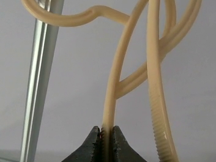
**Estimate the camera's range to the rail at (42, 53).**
approximately 21.9 centimeters

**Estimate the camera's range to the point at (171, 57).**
approximately 61.7 centimeters

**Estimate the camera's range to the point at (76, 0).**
approximately 55.6 centimeters

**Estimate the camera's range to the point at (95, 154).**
approximately 10.1 centimeters

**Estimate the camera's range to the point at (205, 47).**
approximately 59.1 centimeters

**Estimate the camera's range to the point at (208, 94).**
approximately 66.9 centimeters

